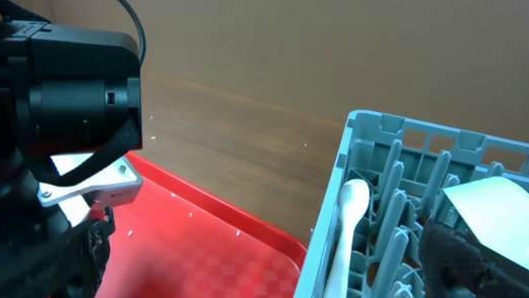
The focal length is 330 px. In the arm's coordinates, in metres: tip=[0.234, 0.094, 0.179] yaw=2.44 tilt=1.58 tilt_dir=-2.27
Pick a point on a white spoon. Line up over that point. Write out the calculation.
White spoon: at (348, 212)
Spot straight below the gripper: below the image
Gap right in the image: about 0.092 m
Gap up in the image: about 0.172 m
Image right, in the arm's axes = (cos(yaw), sin(yaw)) = (cos(2.44), sin(2.44)) = (-0.764, 0.645)
Image up, in the arm's axes = (-sin(yaw), cos(yaw)) = (-0.645, -0.764)
Move = gap right * image right + gap up * image up = 0.092 * (-0.764, 0.645) + 0.172 * (-0.645, -0.764) = (-0.181, -0.072) m
New position = tip + move = (0.234, 0.094) + (-0.181, -0.072) = (0.053, 0.022) m
Length of the move = sqrt((-0.181)^2 + (-0.072)^2) = 0.195 m
Lined up already (within 0.02 m)? 0.195 >= 0.02, so no
